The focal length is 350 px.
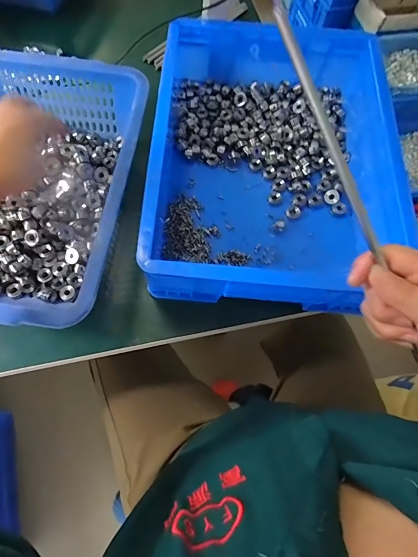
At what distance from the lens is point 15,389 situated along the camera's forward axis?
3.705ft

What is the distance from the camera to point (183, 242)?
0.480 m

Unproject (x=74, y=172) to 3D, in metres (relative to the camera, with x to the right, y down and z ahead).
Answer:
(-0.186, -0.147, 0.465)

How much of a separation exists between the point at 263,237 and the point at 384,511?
0.341m

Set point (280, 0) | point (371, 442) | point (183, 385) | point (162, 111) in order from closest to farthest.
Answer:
point (371, 442) → point (162, 111) → point (183, 385) → point (280, 0)

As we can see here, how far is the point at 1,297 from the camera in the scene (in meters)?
0.427

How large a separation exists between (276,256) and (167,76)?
0.942ft

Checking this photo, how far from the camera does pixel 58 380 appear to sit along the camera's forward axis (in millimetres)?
1205

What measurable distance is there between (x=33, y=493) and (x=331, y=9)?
2115 millimetres

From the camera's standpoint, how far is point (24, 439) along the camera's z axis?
1.113 meters

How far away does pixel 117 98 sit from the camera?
47.3 cm

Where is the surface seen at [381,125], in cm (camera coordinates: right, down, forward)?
(22.1, -20.0, 47.3)

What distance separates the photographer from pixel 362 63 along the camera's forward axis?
1.809ft

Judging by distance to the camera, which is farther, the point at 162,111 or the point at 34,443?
the point at 34,443

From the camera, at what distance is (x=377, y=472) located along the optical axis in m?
0.223

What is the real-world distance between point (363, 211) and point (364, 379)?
562mm

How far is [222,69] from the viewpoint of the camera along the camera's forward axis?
0.573m

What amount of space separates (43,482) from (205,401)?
836 millimetres

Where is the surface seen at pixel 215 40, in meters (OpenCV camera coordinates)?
(0.008, -0.370, 0.534)

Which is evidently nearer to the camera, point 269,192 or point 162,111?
point 162,111

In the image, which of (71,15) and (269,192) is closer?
(269,192)

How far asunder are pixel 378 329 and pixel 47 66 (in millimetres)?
508

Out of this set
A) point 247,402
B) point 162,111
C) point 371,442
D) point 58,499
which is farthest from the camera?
point 58,499
